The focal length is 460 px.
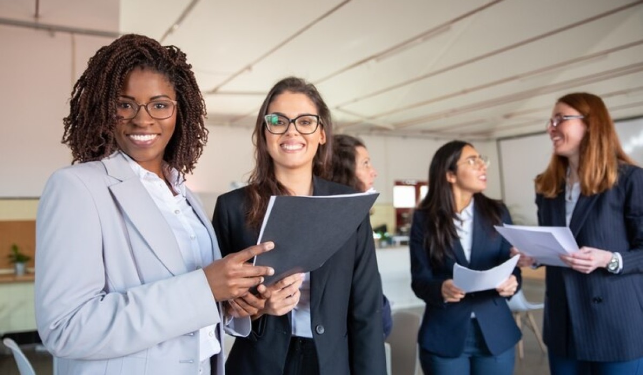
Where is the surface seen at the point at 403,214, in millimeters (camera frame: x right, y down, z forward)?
(2544, 842, 14414)

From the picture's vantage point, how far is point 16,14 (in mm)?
4793

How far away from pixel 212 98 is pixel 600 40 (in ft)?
23.8

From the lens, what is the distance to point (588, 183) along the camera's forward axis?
212cm

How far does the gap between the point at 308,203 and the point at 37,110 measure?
483 cm

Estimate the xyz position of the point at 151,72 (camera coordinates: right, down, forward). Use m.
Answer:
(-0.44, -0.30, 1.20)

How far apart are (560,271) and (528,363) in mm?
2693

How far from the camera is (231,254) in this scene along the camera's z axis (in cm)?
102

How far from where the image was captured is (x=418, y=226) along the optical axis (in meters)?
2.51

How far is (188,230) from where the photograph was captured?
4.13ft

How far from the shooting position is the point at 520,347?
15.3 ft

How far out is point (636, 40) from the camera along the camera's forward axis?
7469mm

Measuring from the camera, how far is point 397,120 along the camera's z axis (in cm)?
1277

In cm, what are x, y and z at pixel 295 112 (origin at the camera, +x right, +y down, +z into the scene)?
(-9, -27, 168)

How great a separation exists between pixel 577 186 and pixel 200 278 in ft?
6.46

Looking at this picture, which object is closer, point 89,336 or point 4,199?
point 89,336

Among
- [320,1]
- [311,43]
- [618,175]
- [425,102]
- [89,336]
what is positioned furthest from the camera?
[425,102]

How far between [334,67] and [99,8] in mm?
4320

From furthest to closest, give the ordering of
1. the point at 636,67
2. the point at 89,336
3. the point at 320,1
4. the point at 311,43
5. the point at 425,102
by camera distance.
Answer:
the point at 425,102 > the point at 636,67 > the point at 311,43 > the point at 320,1 > the point at 89,336

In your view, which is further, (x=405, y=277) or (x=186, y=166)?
(x=405, y=277)

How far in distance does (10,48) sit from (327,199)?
16.7 feet

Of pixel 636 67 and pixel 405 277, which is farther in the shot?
pixel 636 67

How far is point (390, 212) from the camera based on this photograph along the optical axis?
47.1 ft
